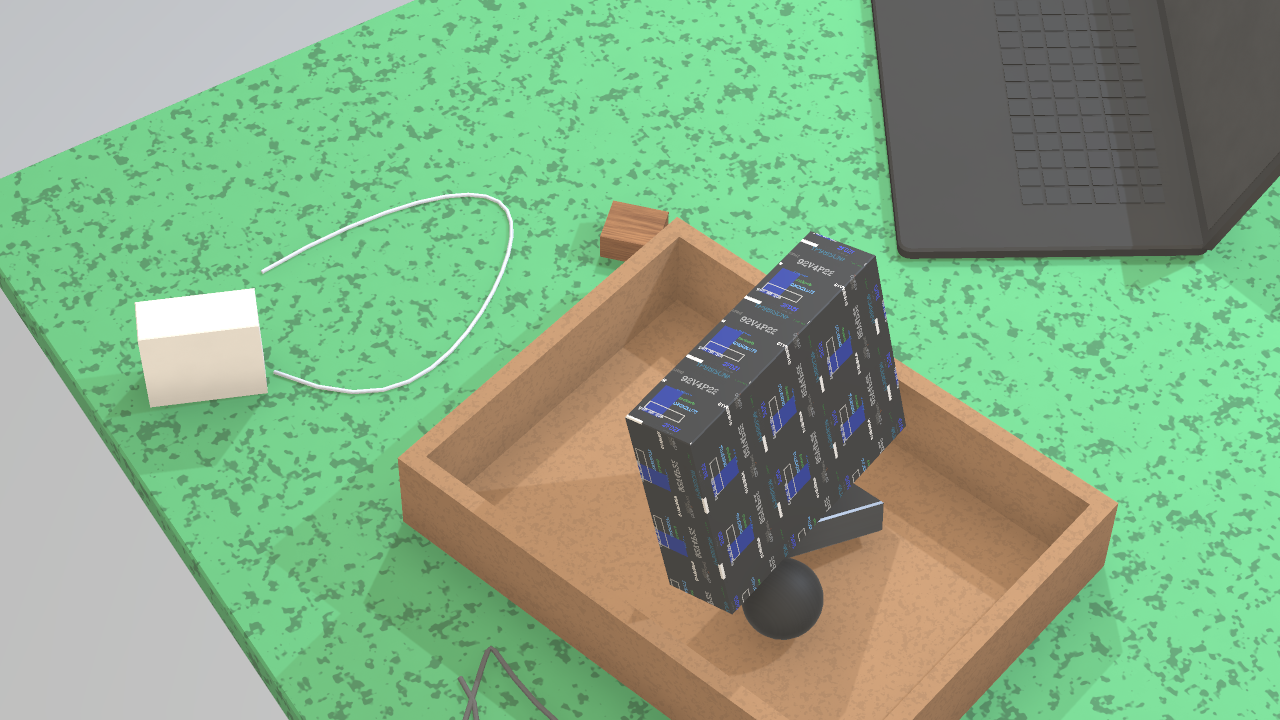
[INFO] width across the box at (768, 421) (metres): 0.23
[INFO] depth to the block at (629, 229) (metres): 2.27
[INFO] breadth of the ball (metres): 0.06
